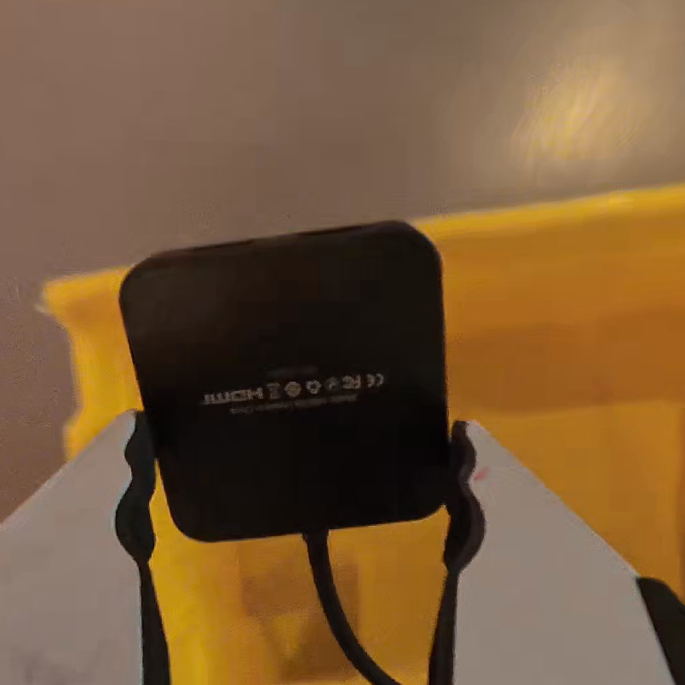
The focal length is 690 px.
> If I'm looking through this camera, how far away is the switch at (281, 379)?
13.7 cm.
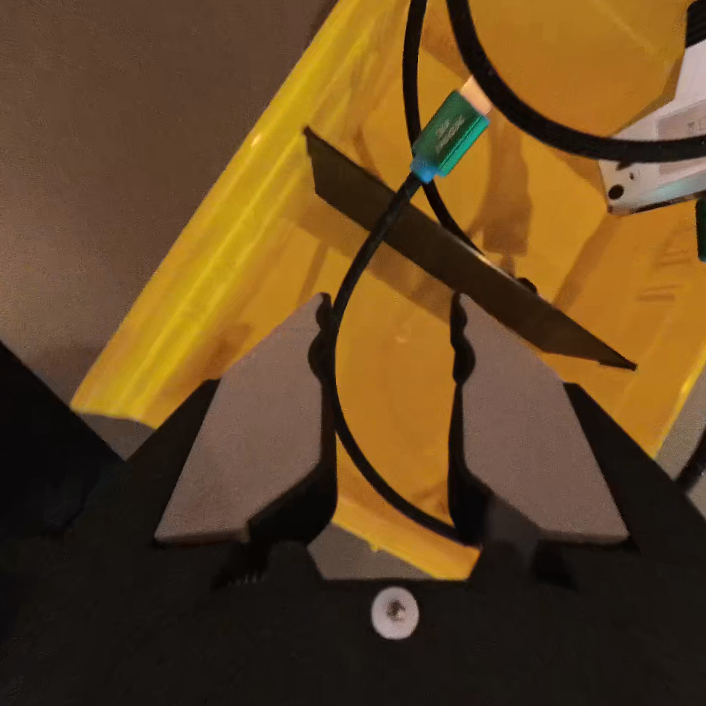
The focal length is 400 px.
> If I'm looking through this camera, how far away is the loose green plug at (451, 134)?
14.1 cm.
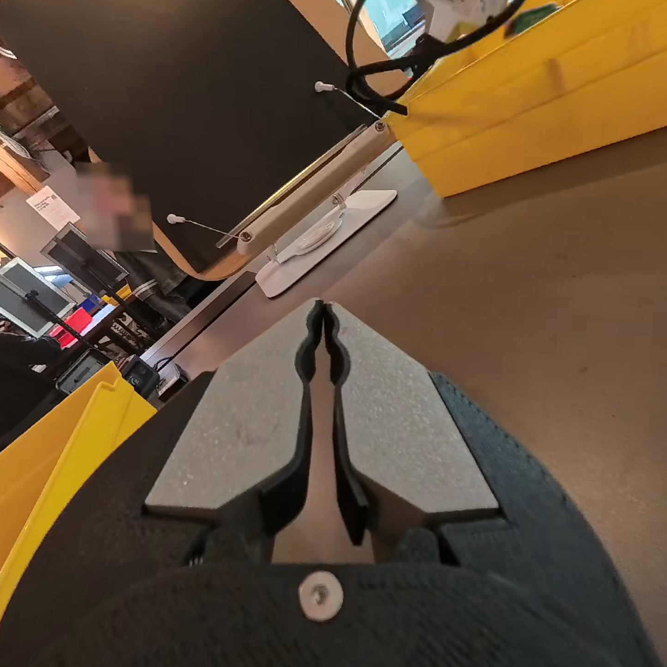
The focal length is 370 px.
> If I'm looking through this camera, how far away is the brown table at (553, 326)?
19.9 cm.
